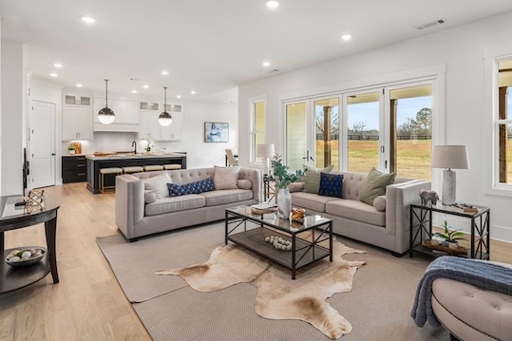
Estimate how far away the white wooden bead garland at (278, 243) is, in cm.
306.2
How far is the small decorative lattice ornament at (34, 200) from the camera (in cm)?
252.6
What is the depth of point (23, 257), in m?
2.590
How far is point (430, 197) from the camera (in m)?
3.219
